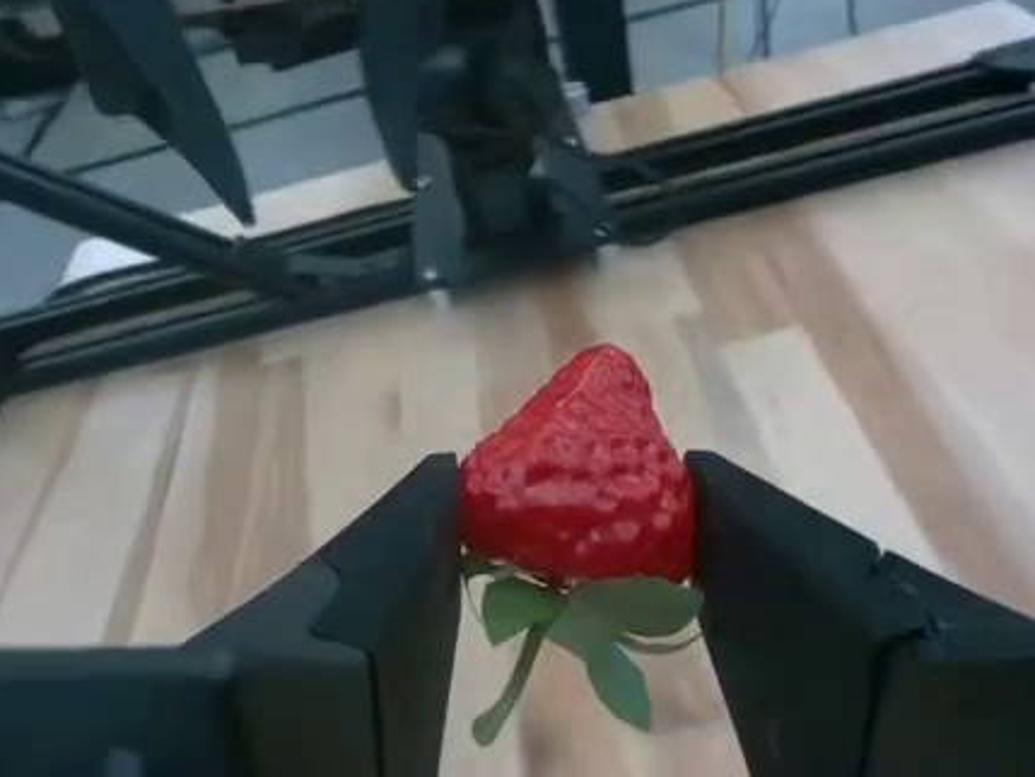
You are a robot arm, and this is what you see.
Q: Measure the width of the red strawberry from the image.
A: 2.7 centimeters
